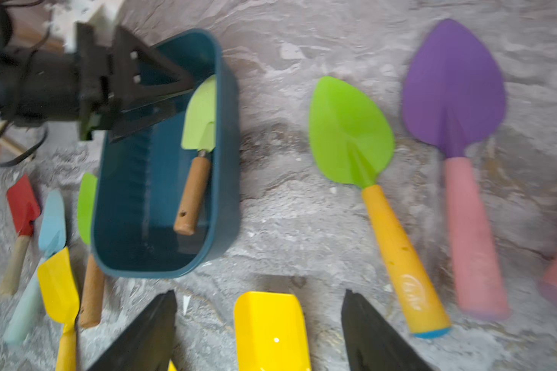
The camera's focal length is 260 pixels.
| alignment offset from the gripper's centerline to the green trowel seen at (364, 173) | Right: 9.2 cm, then down: 2.4 cm. |
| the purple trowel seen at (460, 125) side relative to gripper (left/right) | Right. |
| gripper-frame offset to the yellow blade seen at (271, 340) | Right: 0.9 cm, then down: 15.0 cm, then forward: 7.6 cm. |
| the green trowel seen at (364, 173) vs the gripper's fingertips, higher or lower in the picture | Higher. |
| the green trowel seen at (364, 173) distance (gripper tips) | 16.8 cm. |
